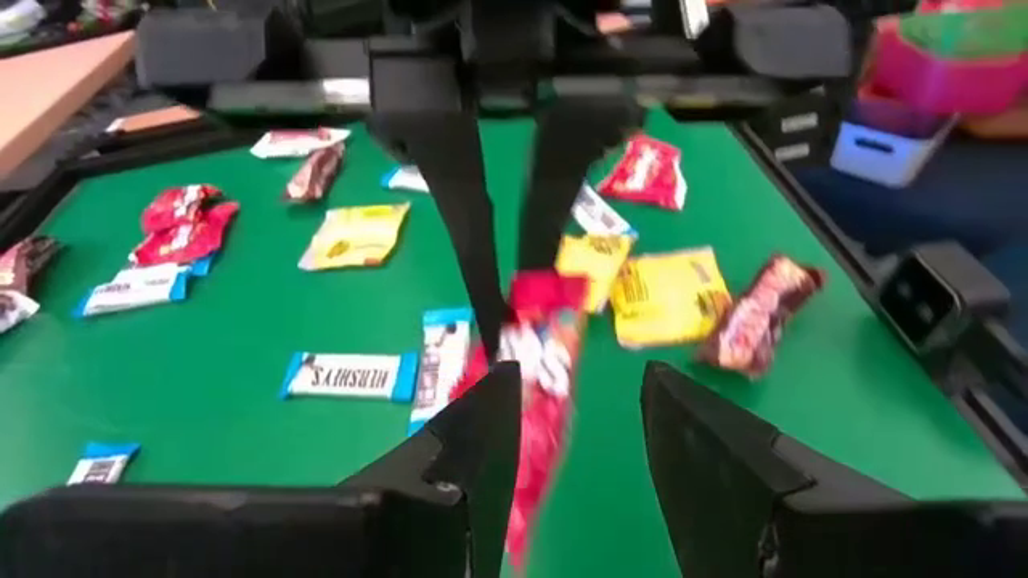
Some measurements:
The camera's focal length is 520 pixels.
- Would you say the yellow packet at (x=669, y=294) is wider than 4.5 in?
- Nope
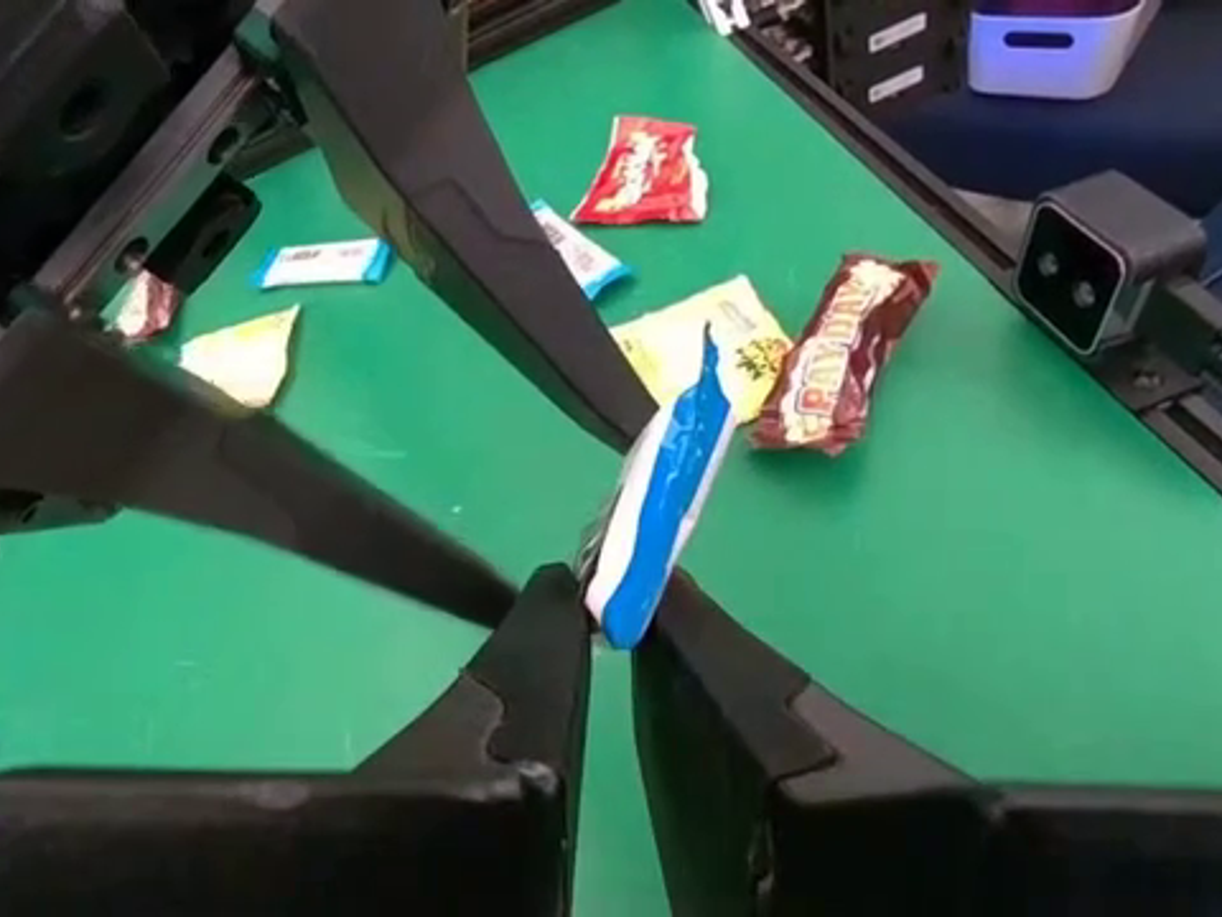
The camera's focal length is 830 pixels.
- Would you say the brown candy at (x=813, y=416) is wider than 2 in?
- Nope
